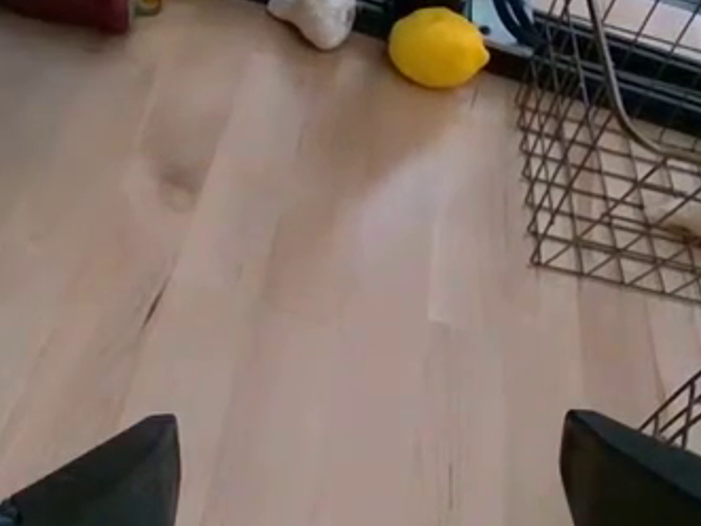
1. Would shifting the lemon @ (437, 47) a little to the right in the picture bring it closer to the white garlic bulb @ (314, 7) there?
no
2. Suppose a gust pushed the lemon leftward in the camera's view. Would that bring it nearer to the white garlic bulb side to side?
yes
